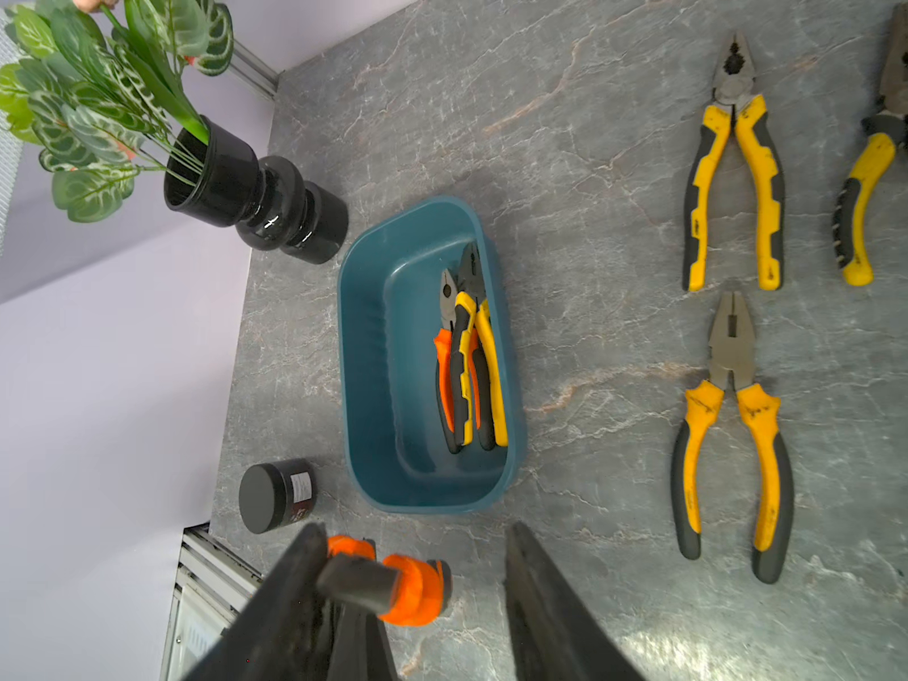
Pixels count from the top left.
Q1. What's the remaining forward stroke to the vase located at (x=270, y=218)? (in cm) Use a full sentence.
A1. The remaining forward travel before the fingers are even with the vase located at (x=270, y=218) is 36.1 cm.

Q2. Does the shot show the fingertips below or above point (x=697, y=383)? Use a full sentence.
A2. In the shot, the fingertips are below point (x=697, y=383).

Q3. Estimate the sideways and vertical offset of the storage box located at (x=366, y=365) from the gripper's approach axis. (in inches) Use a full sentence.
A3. The alignment correction needed for the storage box located at (x=366, y=365) in gripper coordinates is 1.9 in left and 4.4 in down.

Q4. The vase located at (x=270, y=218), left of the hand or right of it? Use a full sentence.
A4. The vase located at (x=270, y=218) is positioned to the gripper's left.

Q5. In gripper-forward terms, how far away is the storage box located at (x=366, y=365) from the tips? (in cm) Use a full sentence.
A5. Depth-wise, along the approach, the storage box located at (x=366, y=365) lies in front of the fingers by 26.8 cm.

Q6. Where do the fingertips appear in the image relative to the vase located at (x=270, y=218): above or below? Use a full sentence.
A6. The fingertips appear below the vase located at (x=270, y=218) in the image.

